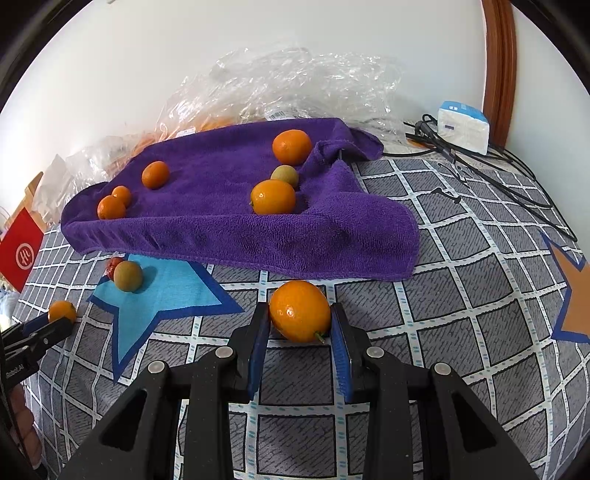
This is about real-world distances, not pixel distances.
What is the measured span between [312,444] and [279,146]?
9.63 inches

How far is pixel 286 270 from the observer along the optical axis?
144 mm

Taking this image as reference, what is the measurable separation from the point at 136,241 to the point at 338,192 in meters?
0.173

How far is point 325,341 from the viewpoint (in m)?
0.113

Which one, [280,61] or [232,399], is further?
[280,61]

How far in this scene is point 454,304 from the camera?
0.366 ft

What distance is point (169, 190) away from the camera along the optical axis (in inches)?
9.37

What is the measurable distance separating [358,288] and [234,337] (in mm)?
79

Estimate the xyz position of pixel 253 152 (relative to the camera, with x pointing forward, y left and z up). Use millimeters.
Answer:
(274, 60, 130)

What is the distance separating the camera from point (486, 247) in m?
0.124

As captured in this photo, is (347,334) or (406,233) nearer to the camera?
(347,334)

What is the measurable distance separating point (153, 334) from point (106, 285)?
0.092m

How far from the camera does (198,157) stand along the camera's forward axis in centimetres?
29.5

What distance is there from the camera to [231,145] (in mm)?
288

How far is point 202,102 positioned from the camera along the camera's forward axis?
32.7 cm

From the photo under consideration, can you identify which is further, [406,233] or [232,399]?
[406,233]

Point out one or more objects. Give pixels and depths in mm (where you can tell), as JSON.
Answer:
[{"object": "white charger", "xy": [463, 126], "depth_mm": 235}, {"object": "tan fruit", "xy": [285, 174]}]

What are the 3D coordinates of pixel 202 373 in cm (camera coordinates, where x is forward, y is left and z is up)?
(6.4, 3.3, -4.1)
